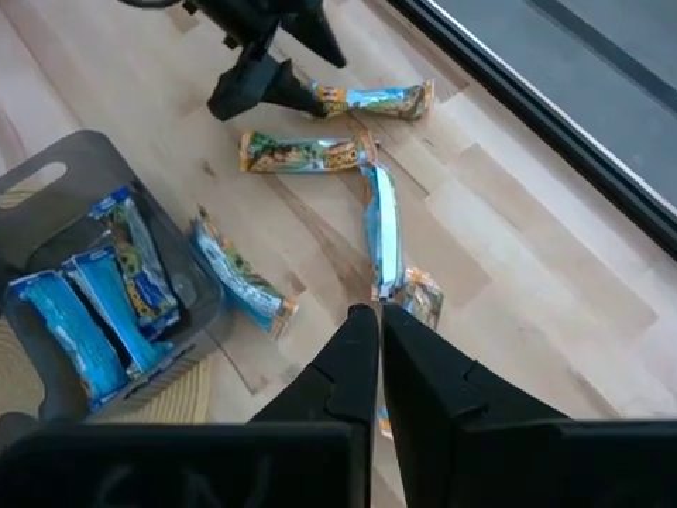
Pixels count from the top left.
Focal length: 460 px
depth of the spot at <127, 261> = 37.9 cm
the spot at <65, 315> → the spot at <636, 249> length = 48.4 cm
depth at the spot at <65, 315> = 35.9 cm
dist the spot at <236, 98> to the spot at <195, 155> = 12.0 cm
measured depth of the spot at <535, 225> = 41.5 cm
the spot at <636, 249> camera range = 40.4 cm
closer to viewer the spot at <195, 155> vs the spot at <236, 98> = the spot at <236, 98>
the spot at <542, 120> distance from lens = 44.0 cm
